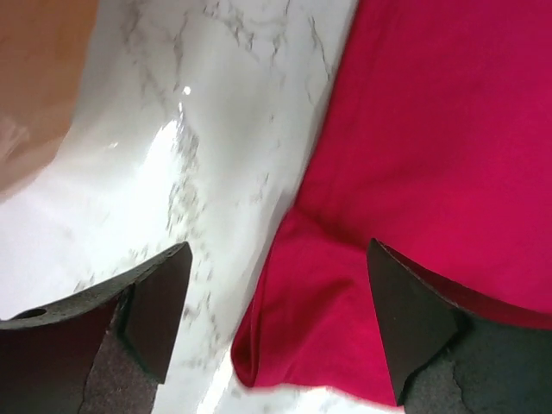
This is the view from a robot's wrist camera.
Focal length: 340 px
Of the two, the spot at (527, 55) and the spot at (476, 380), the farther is the spot at (527, 55).
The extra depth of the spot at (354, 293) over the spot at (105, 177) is 4.6 centimetres.
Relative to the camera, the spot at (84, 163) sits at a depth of 18.6 centimetres.
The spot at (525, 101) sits 19.4 centimetres from the camera.
